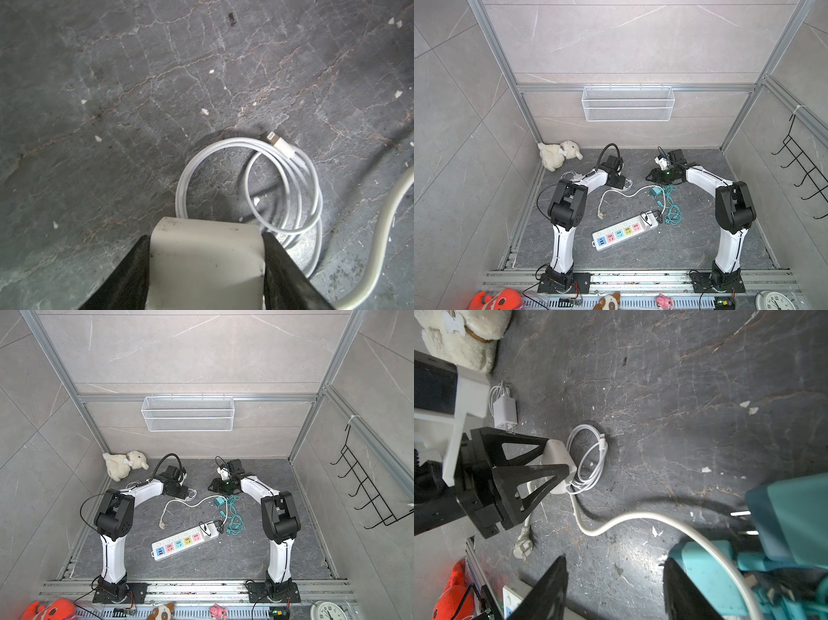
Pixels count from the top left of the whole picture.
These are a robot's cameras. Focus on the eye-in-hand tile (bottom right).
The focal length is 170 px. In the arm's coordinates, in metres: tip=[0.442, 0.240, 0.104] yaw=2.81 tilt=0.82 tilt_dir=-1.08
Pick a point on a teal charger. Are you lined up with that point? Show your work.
Teal charger: pixel (822, 517)
Where the gripper would land if lowered straight down: (672, 525)
Gap right in the picture ≈ 0.088 m
Gap up in the picture ≈ 0.025 m
Picture right, in the arm's axes = (cos(yaw), sin(yaw)) = (cos(2.81), sin(2.81)) = (-0.946, 0.326)
Picture up, in the arm's axes = (-sin(yaw), cos(yaw)) = (-0.326, -0.946)
Move = gap right * picture right + gap up * picture up = 0.088 * (-0.946, 0.326) + 0.025 * (-0.326, -0.946) = (-0.091, 0.005) m
Target = tip + move = (0.442, 0.240) + (-0.091, 0.005) = (0.351, 0.245) m
Length of the move = sqrt((-0.091)^2 + 0.005^2) = 0.091 m
Lined up (within 0.02 m)? 0.091 >= 0.02, so no
